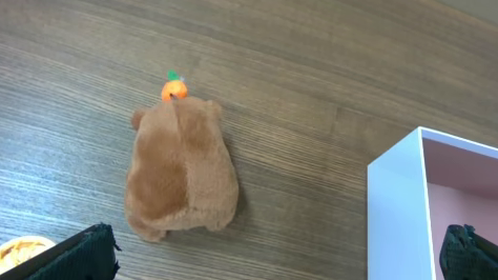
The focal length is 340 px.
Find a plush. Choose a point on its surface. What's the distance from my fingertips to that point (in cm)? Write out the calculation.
Where the fingertips would meet: at (276, 241), depth ≈ 9.5 cm
Plush: at (179, 167), depth ≈ 21.9 cm
Ahead = object depth − fingertip depth = 21.9 − 9.5 = 12.4 cm
Right of the fingertips ≈ -6.4 cm
Down from the fingertips ≈ -0.4 cm
Total distance = √(ahead² + right² + down²) = √(12.4² + (-6.4)² + (-0.4)²) = 14.0 cm
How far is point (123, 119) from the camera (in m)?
0.32
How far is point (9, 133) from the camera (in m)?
0.28
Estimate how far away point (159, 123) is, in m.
0.23
